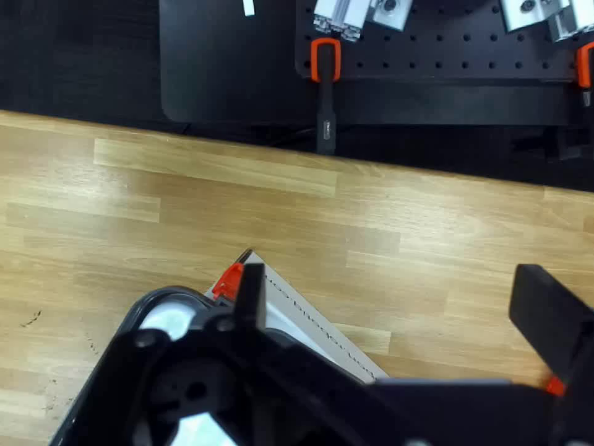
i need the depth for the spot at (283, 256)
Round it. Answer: about 49 centimeters
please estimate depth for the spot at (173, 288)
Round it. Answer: about 35 centimeters
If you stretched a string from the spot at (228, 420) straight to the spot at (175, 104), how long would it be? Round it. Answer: about 42 centimeters
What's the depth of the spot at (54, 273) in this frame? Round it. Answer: about 50 centimeters
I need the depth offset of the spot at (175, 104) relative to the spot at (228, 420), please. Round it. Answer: about 37 centimeters
